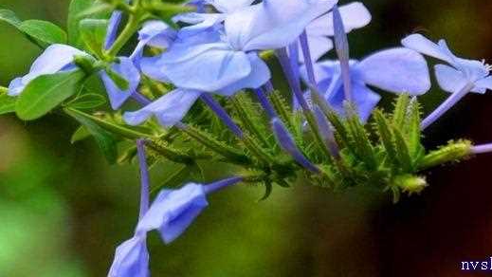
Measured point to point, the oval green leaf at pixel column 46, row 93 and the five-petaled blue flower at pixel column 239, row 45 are 0.03 m apart.
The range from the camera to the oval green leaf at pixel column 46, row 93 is 0.22 m.
